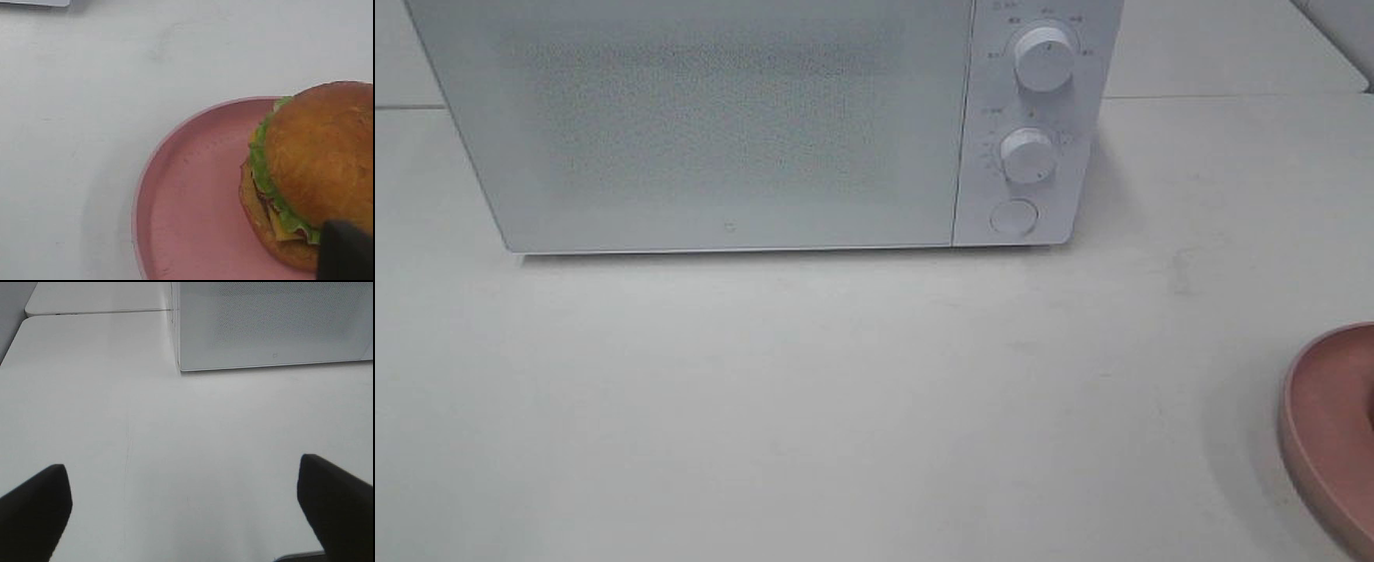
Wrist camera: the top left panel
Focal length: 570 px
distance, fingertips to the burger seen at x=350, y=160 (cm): 22
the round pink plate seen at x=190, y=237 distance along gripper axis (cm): 23
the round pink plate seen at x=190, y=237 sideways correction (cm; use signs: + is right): 3
